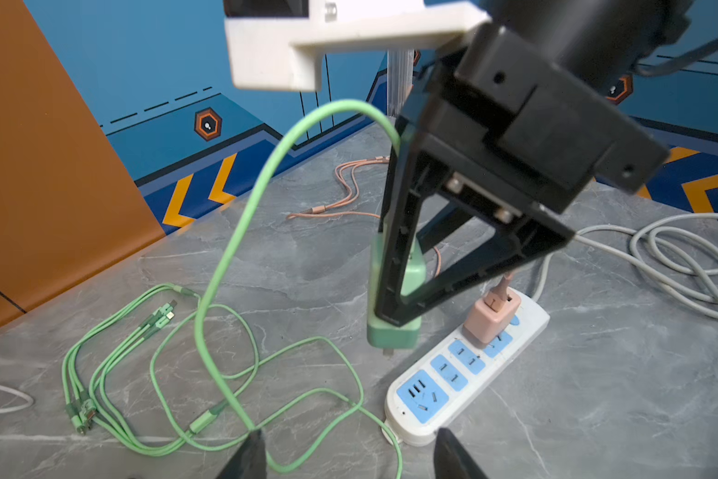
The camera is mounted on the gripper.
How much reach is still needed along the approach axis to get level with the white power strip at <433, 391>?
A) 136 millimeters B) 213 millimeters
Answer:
A
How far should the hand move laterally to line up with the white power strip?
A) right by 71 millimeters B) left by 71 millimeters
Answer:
A
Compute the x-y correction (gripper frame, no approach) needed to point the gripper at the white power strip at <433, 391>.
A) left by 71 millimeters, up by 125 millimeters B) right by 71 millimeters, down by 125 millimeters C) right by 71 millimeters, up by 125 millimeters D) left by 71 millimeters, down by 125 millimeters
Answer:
B
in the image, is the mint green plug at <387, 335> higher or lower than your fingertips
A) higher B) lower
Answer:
A
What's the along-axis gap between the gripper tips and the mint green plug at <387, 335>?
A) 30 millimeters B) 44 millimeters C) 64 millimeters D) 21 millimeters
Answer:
C
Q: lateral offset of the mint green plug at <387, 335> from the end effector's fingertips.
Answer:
Right by 18 millimeters.
